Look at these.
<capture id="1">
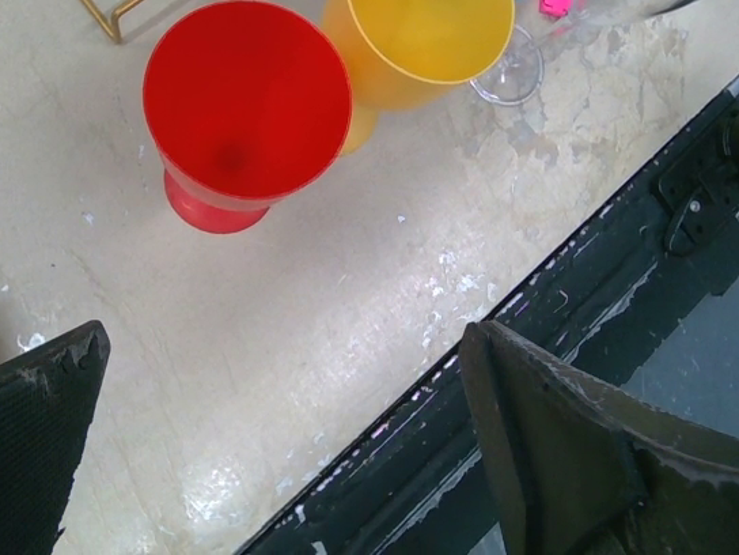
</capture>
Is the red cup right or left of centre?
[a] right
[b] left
[b]

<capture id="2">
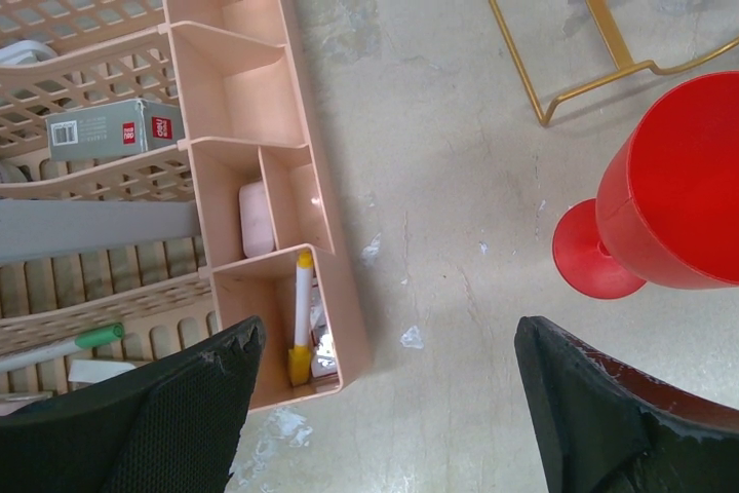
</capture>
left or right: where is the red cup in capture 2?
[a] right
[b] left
[a]

